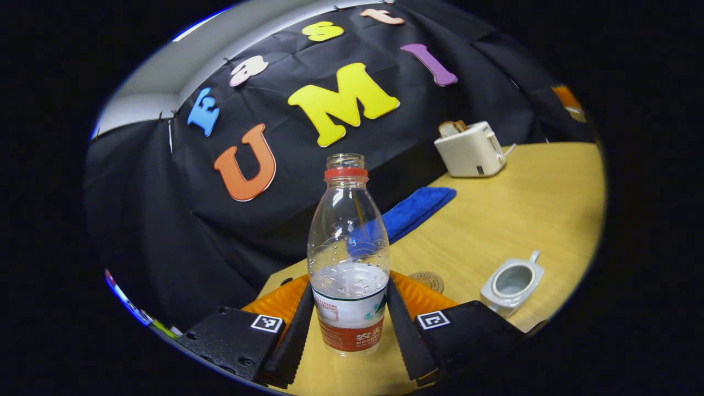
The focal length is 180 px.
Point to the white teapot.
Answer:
[511,283]

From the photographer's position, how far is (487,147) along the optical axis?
33.7 cm

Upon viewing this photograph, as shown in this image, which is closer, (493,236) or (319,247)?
(319,247)

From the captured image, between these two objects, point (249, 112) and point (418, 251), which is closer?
point (418, 251)

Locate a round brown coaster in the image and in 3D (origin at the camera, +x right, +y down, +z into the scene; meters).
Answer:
[428,279], at (0.121, 0.139, 0.233)

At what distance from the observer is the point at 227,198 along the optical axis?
576mm

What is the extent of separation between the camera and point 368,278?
0.094 m

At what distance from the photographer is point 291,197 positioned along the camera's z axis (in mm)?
567

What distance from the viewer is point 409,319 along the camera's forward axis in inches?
2.60

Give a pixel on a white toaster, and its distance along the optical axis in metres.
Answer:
[470,151], 0.382 metres

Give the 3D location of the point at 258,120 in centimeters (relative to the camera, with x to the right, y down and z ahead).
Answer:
(-36.0, -35.6, 54.5)

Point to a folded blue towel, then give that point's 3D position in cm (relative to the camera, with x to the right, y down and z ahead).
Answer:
(410, 212), at (16.2, 3.2, 46.2)

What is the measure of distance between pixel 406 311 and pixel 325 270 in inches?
2.10

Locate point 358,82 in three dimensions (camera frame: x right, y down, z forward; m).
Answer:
(0.027, -0.481, 0.493)

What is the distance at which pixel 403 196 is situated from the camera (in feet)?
1.914

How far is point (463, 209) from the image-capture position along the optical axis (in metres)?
0.364

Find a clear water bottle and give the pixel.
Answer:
(348, 258)

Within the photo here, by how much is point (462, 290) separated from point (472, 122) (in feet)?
2.199

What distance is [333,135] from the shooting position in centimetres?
53.1

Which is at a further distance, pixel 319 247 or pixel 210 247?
pixel 210 247

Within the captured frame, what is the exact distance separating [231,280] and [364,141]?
807 millimetres

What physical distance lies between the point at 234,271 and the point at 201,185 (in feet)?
1.476
